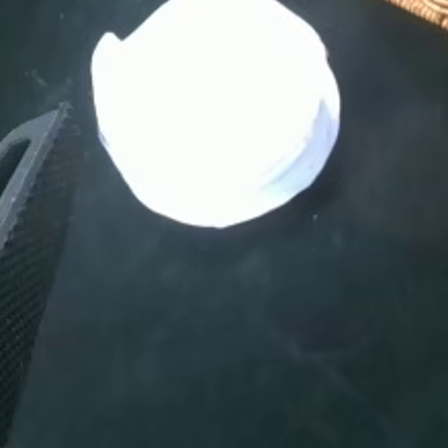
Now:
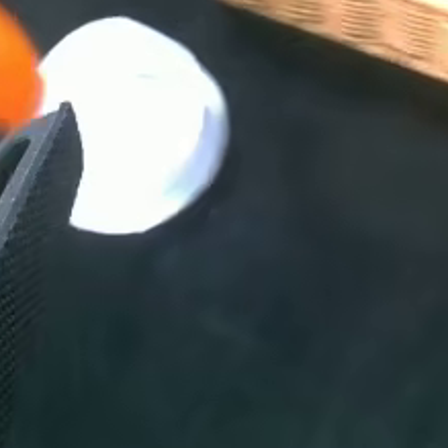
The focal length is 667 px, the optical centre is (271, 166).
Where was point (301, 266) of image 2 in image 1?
[411, 302]
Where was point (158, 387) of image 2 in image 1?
[216, 415]
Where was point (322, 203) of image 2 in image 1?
[445, 231]
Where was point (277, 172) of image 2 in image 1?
[395, 186]
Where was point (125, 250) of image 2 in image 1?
[202, 246]
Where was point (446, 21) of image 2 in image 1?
out of view
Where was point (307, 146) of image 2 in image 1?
[436, 162]
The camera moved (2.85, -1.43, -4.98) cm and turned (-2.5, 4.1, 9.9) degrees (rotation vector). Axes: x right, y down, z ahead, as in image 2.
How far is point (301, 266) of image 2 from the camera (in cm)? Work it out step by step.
Match in image 1: (411, 302)
Lens distortion: small
Without the rotation = (411, 302) rotated by (2.5, -4.1, -9.9) degrees = (380, 249)
Shift in x = 380 - 301 = 79 px
Pixels from centre = 380 - 271 = 109 px
Depth = (focal length * move right - pixels from centre * move ahead) / shift = (667 * 2.85 - 109 * (-4.98)) / 79 = (1900.95 - (-542.82)) / 79 = 2443.77 / 79 = 30.9 cm
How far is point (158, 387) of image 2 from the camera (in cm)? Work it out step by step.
Match in image 1: (216, 415)
Lens distortion: small
Without the rotation = (216, 415) rotated by (2.5, -4.1, -9.9) degrees = (210, 394)
Shift in x = 210 - 158 = 52 px
Pixels from centre = 210 - 271 = -61 px
Depth = (focal length * move right - pixels from centre * move ahead) / shift = (667 * 2.85 - (-61) * (-4.98)) / 52 = (1900.95 - 303.78) / 52 = 1597.17 / 52 = 30.7 cm
